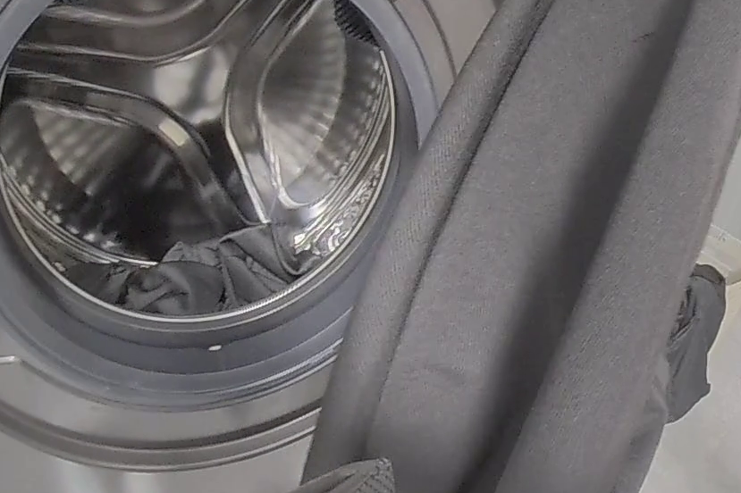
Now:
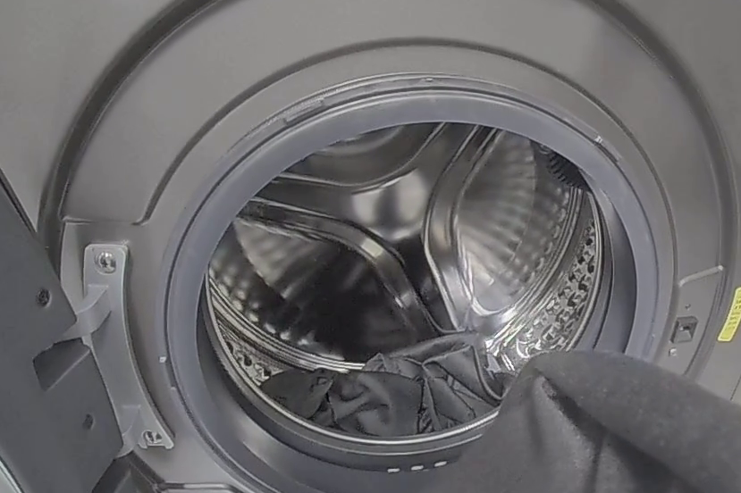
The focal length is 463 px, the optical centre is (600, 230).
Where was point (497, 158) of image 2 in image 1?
[310, 41]
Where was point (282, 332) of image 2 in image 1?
[85, 233]
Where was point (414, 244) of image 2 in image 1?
[216, 127]
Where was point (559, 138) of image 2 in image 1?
out of view
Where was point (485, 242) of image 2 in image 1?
[297, 135]
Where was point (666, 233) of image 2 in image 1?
[450, 85]
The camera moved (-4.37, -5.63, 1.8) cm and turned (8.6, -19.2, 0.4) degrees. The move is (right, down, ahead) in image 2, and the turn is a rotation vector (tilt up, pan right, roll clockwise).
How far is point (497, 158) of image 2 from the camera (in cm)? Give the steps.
Match in image 1: (310, 41)
Lens distortion: too large to triangulate
Depth ≈ 56.0 cm
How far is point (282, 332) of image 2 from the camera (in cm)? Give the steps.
Match in image 1: (85, 233)
Lens distortion: too large to triangulate
Depth ≈ 50.5 cm
